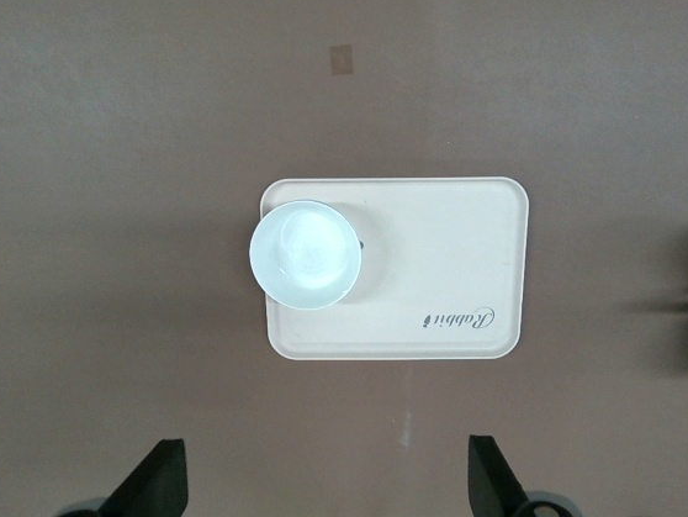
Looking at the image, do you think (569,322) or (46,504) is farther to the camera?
(46,504)

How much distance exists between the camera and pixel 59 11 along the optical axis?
0.526 metres

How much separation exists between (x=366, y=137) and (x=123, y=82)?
27.6 centimetres

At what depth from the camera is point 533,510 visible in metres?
0.105

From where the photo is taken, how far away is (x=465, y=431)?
23.95 inches

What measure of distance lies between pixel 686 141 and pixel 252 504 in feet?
2.302

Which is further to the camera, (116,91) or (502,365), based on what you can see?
(502,365)

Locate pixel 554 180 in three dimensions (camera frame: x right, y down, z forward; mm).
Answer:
(240, -89, 536)

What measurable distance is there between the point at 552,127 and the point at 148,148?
457 millimetres

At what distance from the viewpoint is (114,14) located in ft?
1.718

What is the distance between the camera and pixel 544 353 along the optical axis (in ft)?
1.906

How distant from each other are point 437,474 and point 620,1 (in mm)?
596

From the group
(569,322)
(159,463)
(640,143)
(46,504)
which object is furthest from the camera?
(46,504)

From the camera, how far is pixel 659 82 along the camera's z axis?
0.507 metres

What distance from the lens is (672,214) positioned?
21.14 inches

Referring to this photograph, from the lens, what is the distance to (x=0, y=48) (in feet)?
1.765

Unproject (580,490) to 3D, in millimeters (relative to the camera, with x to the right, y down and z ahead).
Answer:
(316, 310, 619)

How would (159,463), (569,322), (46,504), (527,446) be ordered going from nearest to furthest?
1. (159,463)
2. (569,322)
3. (527,446)
4. (46,504)

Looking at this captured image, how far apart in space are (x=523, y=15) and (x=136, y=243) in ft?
1.659

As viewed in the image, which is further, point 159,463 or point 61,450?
point 61,450

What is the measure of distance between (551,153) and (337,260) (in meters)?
0.271

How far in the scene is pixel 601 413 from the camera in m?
0.594

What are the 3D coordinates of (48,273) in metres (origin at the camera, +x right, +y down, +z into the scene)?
(-0.360, 0.018, 0.591)
